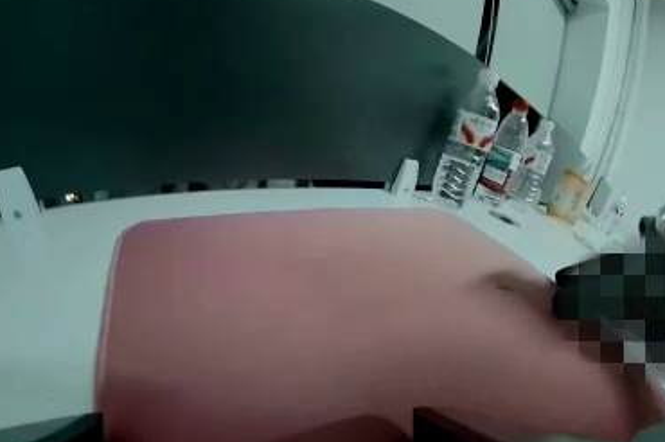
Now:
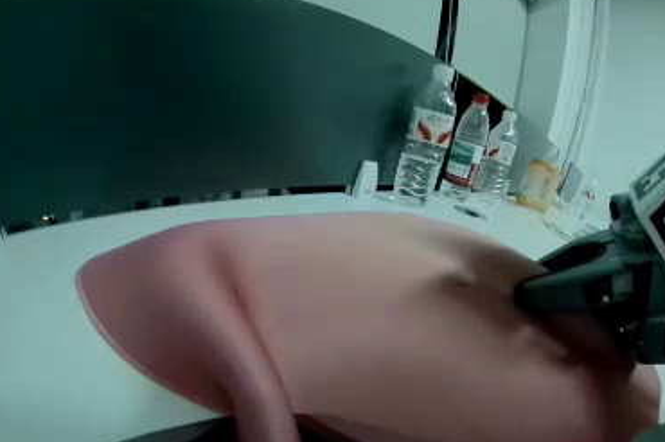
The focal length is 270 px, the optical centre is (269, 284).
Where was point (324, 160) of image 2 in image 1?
[365, 156]
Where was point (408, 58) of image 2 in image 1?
[455, 59]
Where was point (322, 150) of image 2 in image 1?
[364, 145]
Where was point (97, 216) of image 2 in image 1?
[133, 196]
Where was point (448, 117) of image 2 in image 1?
[491, 122]
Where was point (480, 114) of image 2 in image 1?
[520, 121]
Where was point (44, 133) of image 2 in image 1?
[85, 108]
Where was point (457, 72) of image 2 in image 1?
[499, 77]
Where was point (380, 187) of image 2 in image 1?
[418, 187]
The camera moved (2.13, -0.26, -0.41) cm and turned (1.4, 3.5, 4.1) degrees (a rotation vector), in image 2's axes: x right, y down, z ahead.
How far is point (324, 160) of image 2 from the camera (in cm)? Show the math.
Match in image 1: (365, 156)
Lens distortion: too large to triangulate
Depth by eye ≈ 37.0 cm
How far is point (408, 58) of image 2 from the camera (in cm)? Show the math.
Match in image 1: (455, 59)
Lens distortion: too large to triangulate
Depth by eye ≈ 31.7 cm
